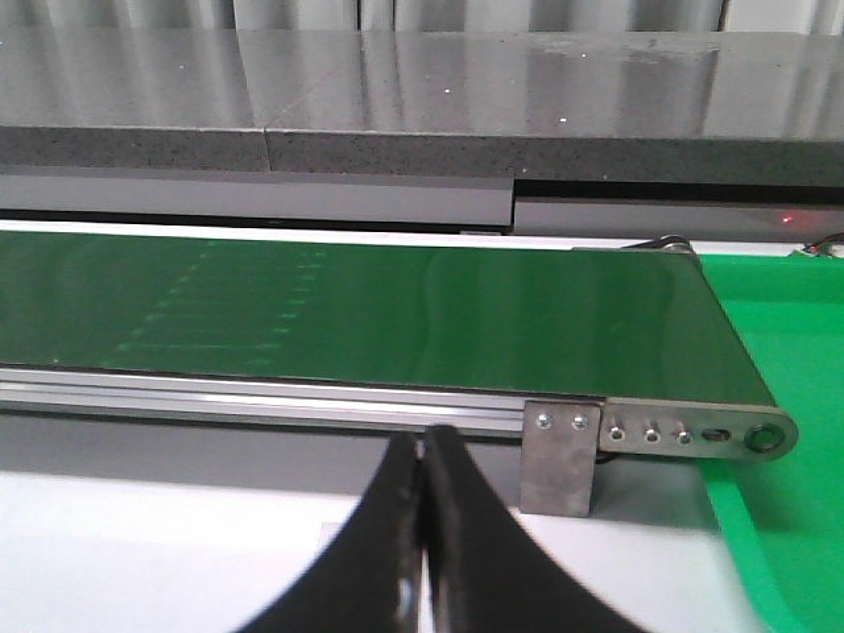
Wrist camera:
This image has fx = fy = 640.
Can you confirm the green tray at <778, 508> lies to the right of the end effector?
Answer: Yes.
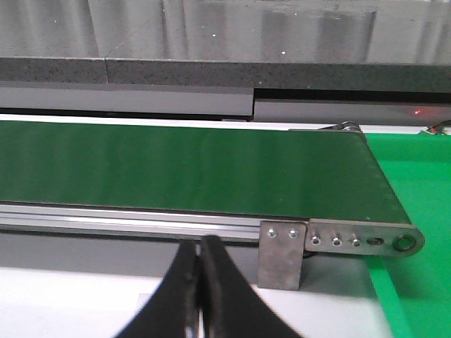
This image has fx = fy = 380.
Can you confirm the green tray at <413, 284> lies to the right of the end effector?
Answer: Yes.
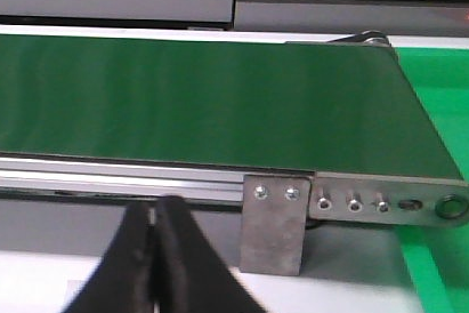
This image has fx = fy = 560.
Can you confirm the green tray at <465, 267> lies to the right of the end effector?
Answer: Yes.
